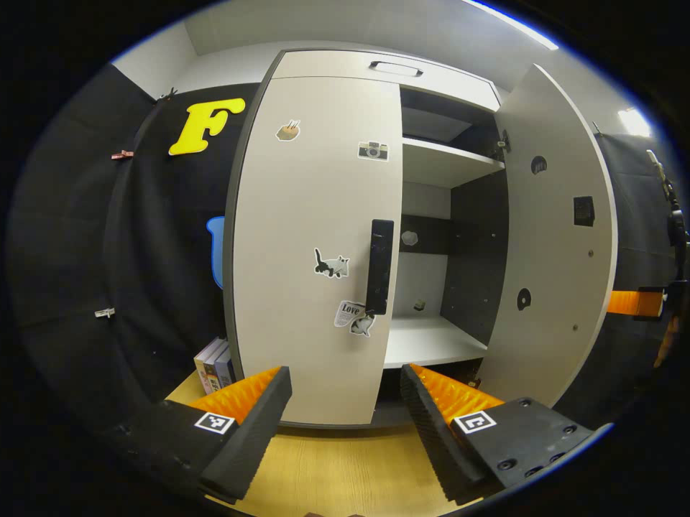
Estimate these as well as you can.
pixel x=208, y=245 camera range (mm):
688
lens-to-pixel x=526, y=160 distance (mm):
283
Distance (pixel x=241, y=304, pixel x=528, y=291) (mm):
486
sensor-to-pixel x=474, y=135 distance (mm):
435
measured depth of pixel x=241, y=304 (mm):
336
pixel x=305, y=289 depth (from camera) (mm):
338
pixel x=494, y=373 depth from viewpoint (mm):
342
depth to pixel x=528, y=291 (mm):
301
